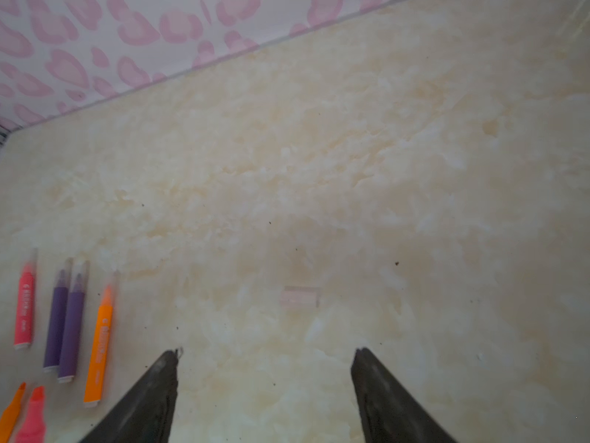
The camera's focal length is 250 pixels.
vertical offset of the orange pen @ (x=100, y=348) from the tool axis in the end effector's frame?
Down by 160 millimetres.
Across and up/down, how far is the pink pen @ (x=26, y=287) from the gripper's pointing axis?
Left by 339 millimetres and down by 150 millimetres.
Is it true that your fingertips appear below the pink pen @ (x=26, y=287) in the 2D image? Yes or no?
Yes.
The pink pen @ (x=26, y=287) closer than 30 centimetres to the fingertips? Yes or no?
No.
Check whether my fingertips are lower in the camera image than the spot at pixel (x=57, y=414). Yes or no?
No.
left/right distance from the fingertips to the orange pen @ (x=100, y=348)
Left by 186 millimetres.
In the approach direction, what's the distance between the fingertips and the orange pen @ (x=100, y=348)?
133 millimetres.
